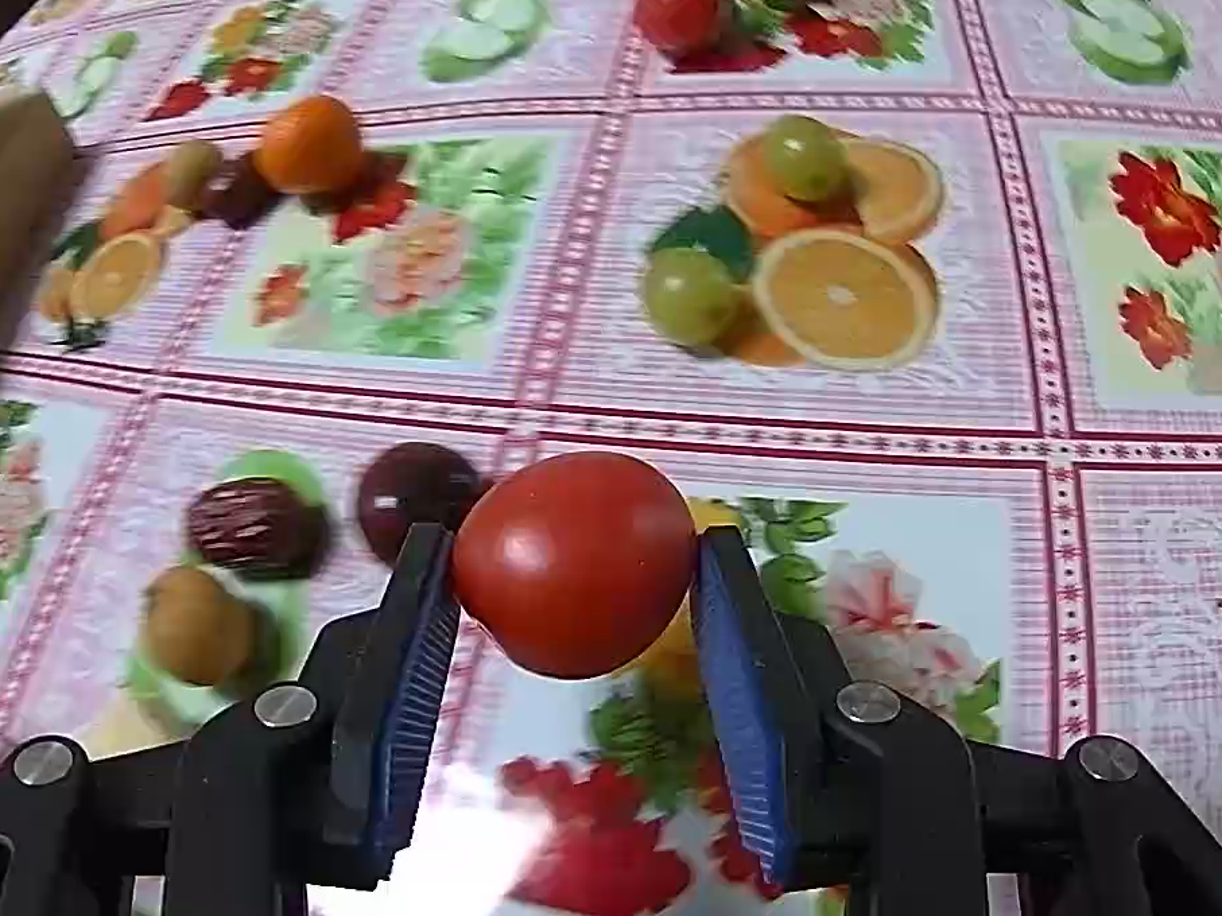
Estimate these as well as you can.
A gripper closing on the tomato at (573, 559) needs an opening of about 32 millimetres.
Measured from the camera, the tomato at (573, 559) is 103 millimetres away.
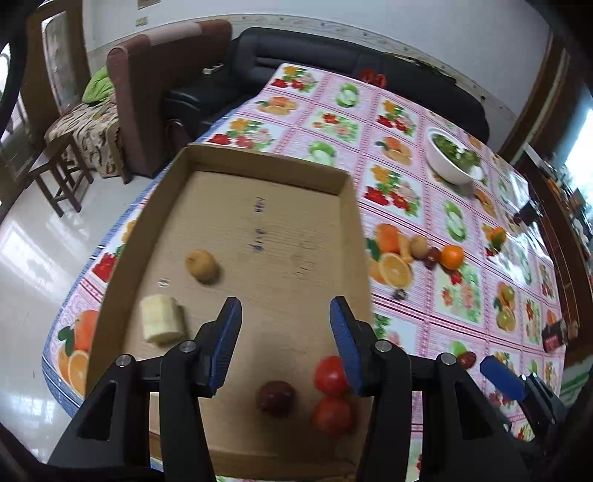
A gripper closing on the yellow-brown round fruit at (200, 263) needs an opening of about 24 millimetres.
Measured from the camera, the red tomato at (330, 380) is 139 millimetres away.
